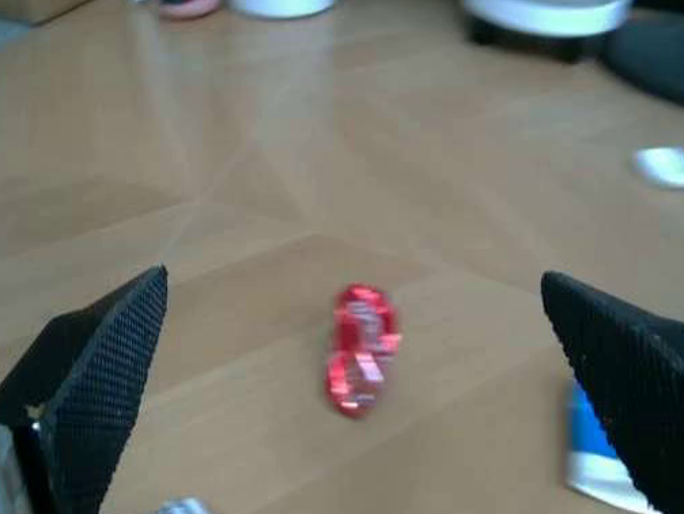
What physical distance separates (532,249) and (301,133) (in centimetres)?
43.7

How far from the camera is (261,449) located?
0.443 meters

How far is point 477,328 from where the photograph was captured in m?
0.564

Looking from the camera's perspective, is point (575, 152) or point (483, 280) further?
point (575, 152)

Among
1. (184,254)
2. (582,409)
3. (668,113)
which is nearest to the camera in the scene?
(582,409)

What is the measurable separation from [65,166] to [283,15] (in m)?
0.745

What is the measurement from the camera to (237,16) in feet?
4.128

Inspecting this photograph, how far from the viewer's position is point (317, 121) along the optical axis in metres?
0.881

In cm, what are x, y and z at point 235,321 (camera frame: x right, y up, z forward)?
(-13.5, -6.1, 54.6)

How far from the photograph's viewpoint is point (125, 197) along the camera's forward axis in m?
0.693

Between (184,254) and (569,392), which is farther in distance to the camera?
(184,254)

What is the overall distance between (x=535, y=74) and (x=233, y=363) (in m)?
0.921

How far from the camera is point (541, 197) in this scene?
29.65 inches

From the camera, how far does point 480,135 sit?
0.878 meters

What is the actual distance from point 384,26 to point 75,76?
80.2 centimetres

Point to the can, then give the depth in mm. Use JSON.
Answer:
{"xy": [361, 348], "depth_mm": 473}

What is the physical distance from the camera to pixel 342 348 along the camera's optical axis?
0.481 metres

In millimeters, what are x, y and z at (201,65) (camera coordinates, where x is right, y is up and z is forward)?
(-336, 343, 1029)
